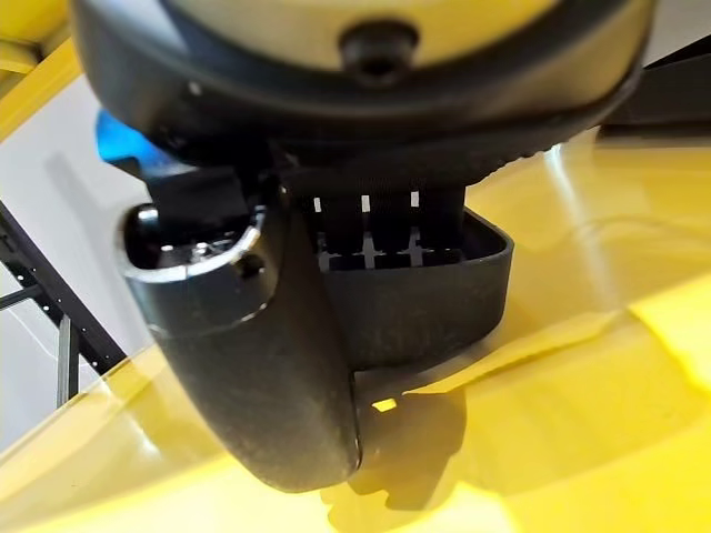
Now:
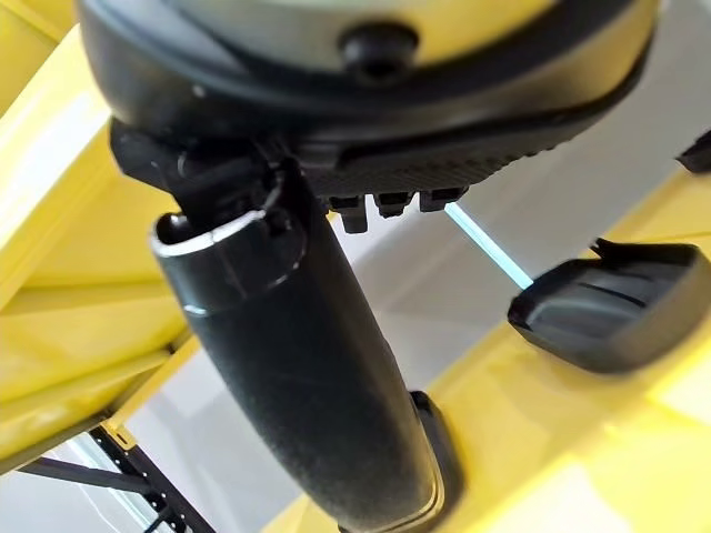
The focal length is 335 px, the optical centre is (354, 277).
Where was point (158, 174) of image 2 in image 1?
on the gripper
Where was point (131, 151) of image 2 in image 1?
on the gripper
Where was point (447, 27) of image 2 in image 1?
on the gripper
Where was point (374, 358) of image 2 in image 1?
on the gripper
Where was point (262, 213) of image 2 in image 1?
moved
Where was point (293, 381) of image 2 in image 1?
on the gripper
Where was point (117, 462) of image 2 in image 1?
out of view
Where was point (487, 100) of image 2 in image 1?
on the gripper
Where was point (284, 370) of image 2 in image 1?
on the gripper
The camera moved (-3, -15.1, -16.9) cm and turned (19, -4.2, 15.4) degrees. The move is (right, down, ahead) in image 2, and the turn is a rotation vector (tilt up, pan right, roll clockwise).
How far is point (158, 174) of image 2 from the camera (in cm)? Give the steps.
Match in image 1: it moves with the camera, so can't triangulate
Depth ~ 5.6 cm
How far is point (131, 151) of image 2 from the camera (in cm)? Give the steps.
Match in image 1: it moves with the camera, so can't triangulate
Depth ~ 5.6 cm
